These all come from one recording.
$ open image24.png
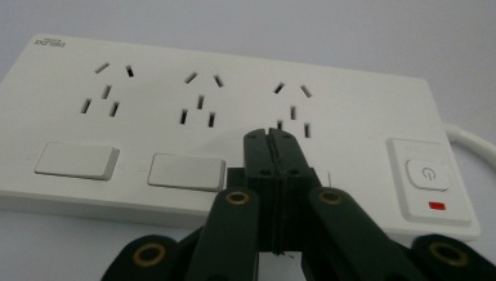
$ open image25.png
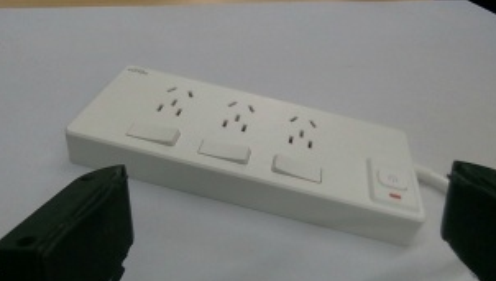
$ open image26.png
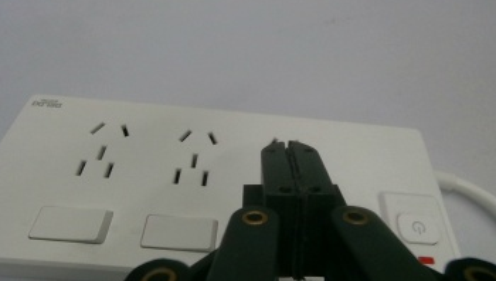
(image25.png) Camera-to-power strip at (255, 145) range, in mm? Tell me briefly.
Maybe 220 mm.
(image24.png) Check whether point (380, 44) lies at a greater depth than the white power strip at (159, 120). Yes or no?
yes
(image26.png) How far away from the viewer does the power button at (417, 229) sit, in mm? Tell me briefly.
130 mm, roughly.
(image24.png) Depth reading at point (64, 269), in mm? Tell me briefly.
The camera is 110 mm from point (64, 269).
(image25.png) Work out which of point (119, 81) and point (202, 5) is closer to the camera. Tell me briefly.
Point (119, 81) is the nearer one.
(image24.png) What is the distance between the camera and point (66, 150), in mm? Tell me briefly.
Depth: 109 mm.
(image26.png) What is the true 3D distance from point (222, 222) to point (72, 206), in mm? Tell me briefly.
Approximately 63 mm.
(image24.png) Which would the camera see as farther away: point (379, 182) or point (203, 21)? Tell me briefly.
Point (203, 21).
